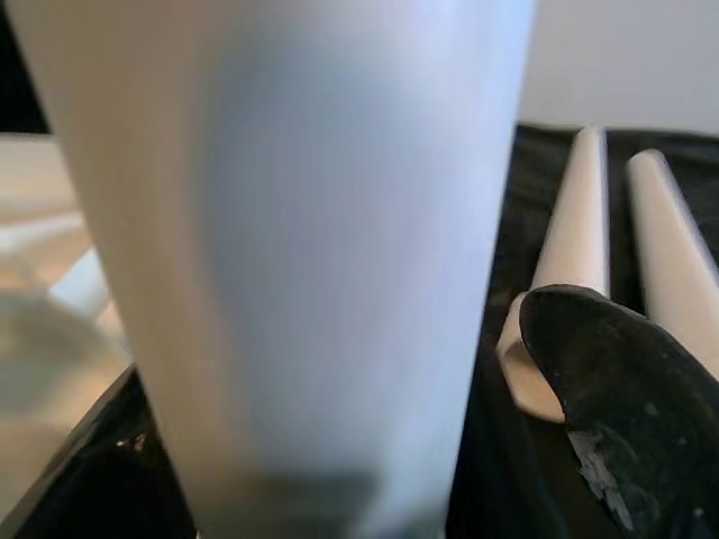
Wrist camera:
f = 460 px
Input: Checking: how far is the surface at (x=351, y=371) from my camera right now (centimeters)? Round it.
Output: About 5 cm.
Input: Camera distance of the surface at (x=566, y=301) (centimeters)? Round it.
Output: Depth: 8 cm.
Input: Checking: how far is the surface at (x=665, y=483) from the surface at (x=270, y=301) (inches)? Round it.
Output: Best guess: 2 in.
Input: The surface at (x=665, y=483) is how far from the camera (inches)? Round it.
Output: I'd say 2 in.
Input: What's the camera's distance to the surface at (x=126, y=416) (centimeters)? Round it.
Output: 6 cm, roughly.
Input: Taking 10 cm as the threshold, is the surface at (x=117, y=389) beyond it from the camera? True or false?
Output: False.
